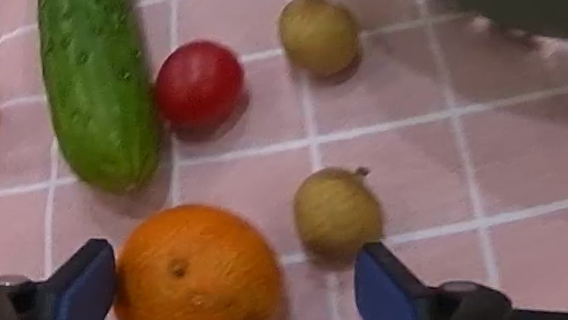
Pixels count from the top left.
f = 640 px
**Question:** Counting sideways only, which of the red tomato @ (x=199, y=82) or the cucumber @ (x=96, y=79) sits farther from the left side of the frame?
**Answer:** The red tomato

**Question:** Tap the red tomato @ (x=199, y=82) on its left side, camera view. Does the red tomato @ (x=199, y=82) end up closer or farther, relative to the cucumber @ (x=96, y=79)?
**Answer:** Farther

